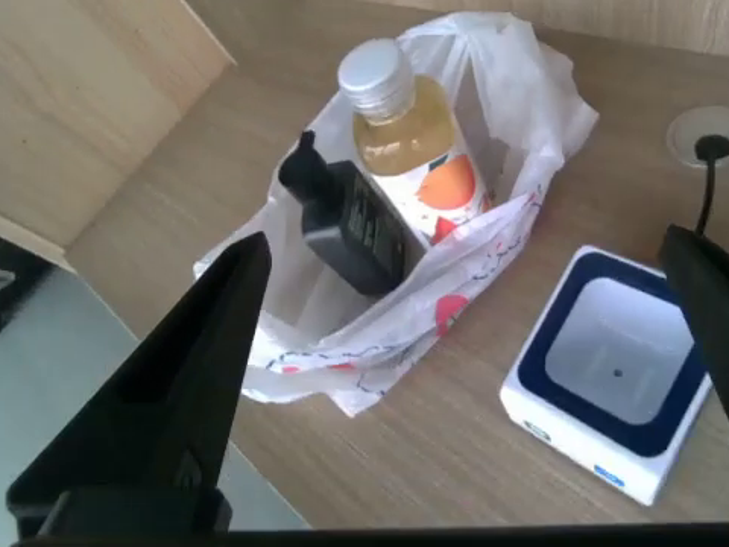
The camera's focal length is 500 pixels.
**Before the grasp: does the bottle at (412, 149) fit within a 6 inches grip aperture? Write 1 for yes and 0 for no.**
1

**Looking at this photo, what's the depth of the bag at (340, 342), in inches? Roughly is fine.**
13

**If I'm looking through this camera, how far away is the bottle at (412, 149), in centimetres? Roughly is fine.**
31

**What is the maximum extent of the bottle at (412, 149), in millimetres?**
133

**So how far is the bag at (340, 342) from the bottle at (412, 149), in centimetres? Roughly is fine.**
14

